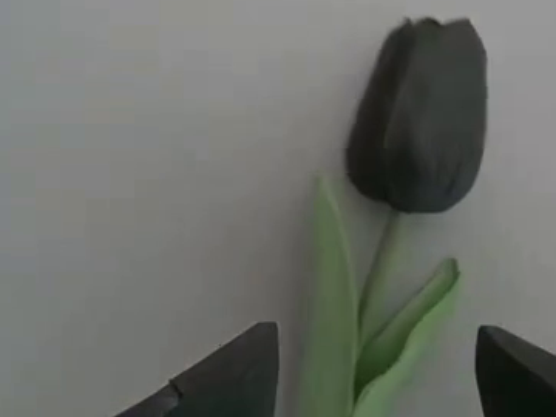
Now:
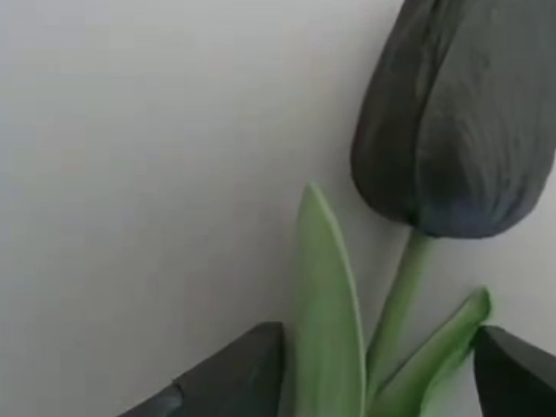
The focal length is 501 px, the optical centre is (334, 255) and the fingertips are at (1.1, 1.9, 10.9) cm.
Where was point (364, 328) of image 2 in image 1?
[357, 289]
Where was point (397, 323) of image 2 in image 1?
[378, 276]
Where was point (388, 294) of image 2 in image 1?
[374, 259]
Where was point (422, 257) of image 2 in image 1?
[397, 228]
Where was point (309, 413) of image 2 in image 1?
[313, 354]
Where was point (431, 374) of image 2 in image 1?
[415, 323]
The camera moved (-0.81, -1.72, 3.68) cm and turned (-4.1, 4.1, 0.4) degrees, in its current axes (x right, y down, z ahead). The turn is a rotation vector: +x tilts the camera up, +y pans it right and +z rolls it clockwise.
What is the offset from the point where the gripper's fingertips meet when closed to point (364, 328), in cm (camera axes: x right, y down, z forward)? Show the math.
Match in image 1: (357, 289)
Lens distortion: small
Without the rotation = (357, 289) rotated by (4.1, -4.1, -0.4) degrees = (321, 253)
Disparity in y = 253 − 328 = -75 px
Pixels from centre = 253 − 255 = -2 px
Depth = (focal length × move down − pixels from centre × move ahead) ÷ disparity = (501 × (-1.72) − (-2) × 3.68) ÷ (-75) = (-861.72 − (-7.36)) ÷ (-75) = -854.36 ÷ (-75) = 11.4 cm
Right of the camera = (x − centre x) × depth ÷ focal length = (364 − 334) × 11.4 ÷ 501 = 0.7 cm
Down from the camera = (y − centre y) × depth ÷ focal length = (328 − 255) × 11.4 ÷ 501 = 1.7 cm
Offset = (right, down, depth) − fingertips = (0.7, 1.7, 11.4) − (1.1, 1.9, 10.9) = (-0.4, -0.2, 0.5) cm
Is that point where the fingertips would close? maybe
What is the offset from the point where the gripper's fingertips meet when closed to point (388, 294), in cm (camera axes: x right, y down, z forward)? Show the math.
Match in image 1: (374, 259)
Lens distortion: small
Without the rotation = (374, 259) rotated by (4.1, -4.1, -0.4) degrees = (338, 223)
Disparity in y = 223 − 294 = -71 px
Pixels from centre = 223 − 255 = -32 px
Depth = (focal length × move down − pixels from centre × move ahead) ÷ disparity = (501 × (-1.72) − (-32) × 3.68) ÷ (-71) = (-861.72 − (-117.76)) ÷ (-71) = -743.96 ÷ (-71) = 10.5 cm
Right of the camera = (x − centre x) × depth ÷ focal length = (388 − 334) × 10.5 ÷ 501 = 1.1 cm
Down from the camera = (y − centre y) × depth ÷ focal length = (294 − 255) × 10.5 ÷ 501 = 0.8 cm
Offset = (right, down, depth) − fingertips = (1.1, 0.8, 10.5) − (1.1, 1.9, 10.9) = (0.0, -1.1, -0.4) cm
Is that point where the fingertips would close? maybe
